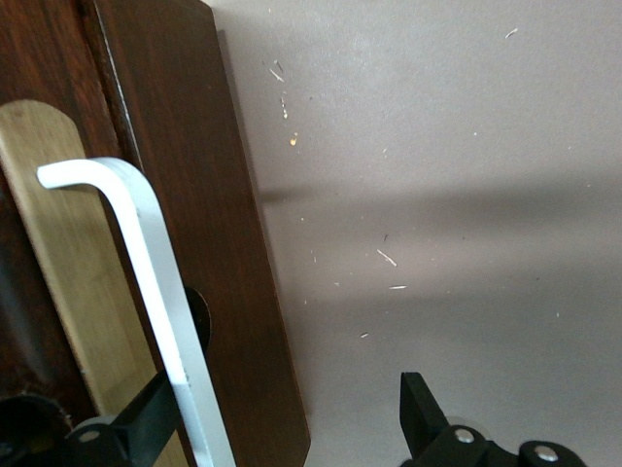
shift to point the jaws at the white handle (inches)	left: 1.7 and up: 2.0
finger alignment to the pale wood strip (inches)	left: 2.8 and up: 2.0
